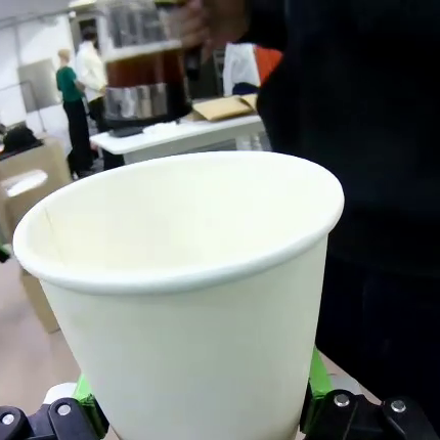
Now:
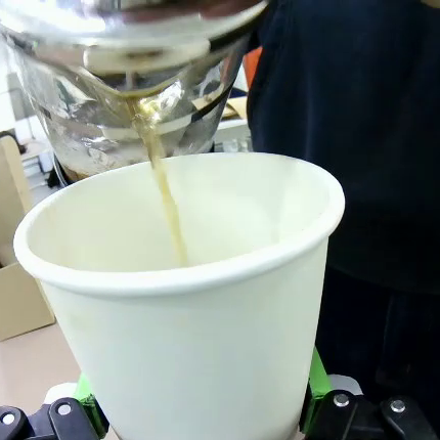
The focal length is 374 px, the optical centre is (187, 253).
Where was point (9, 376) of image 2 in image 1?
[65, 364]
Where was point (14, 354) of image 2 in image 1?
[67, 344]
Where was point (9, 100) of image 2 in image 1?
[20, 93]
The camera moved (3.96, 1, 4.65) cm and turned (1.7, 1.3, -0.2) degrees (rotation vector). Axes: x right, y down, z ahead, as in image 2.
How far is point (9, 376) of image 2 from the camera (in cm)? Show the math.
Match in image 1: (65, 364)
Lens distortion: too large to triangulate
Depth by eye ≈ 36.6 cm
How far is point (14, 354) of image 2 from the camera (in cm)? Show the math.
Match in image 1: (67, 344)
Lens distortion: too large to triangulate
Depth by eye ≈ 39.9 cm
